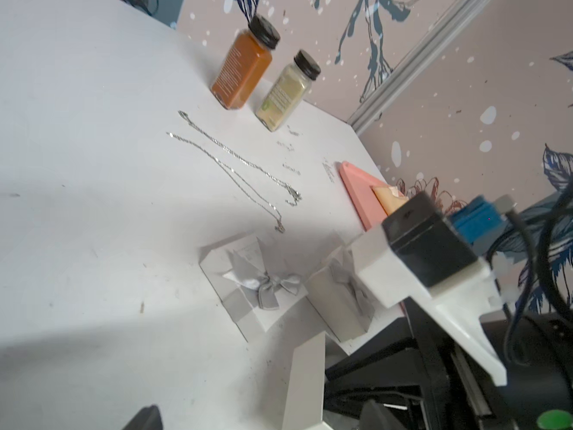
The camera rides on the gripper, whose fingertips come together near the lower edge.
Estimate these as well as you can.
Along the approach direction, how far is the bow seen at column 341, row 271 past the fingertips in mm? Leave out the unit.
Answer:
202
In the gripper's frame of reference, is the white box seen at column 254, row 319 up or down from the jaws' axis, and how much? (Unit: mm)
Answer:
down by 58
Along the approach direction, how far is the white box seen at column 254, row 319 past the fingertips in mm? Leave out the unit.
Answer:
120
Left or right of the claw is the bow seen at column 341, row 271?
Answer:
right
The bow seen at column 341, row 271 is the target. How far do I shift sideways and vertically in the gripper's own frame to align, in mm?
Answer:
right by 85 / down by 65
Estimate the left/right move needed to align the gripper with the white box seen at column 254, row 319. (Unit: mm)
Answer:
left by 4
